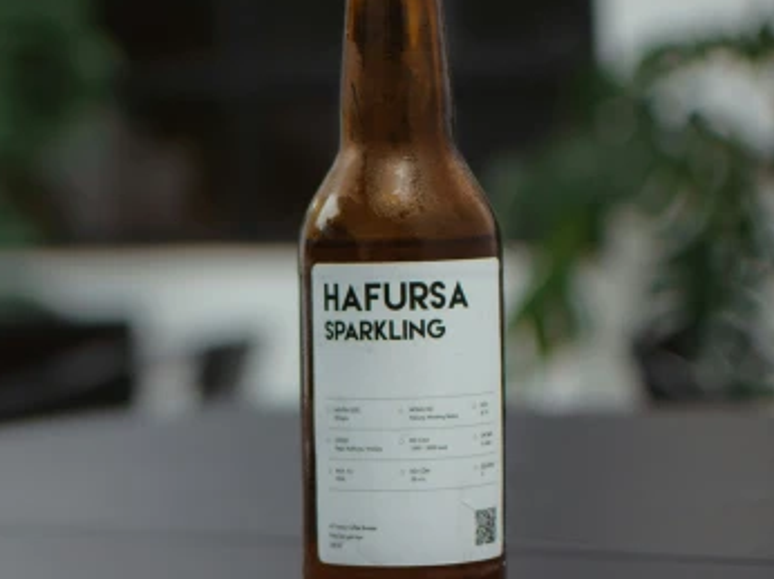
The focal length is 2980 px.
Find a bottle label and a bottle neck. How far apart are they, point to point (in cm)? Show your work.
Bottle label: at (408, 412), depth ≈ 92.5 cm
Bottle neck: at (394, 41), depth ≈ 96.2 cm
Offset across the image ≈ 11.9 cm
Depth offset = 96.2 − 92.5 = 3.7 cm
Straight-line distance = √(offset across the image² + depth offset²) = √(11.9² + 3.7²) = 12.5 cm
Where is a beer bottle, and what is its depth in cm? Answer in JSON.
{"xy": [401, 300], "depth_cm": 92.6}
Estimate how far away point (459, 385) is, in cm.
92.6
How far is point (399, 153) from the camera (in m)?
0.951
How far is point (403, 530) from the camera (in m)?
0.928
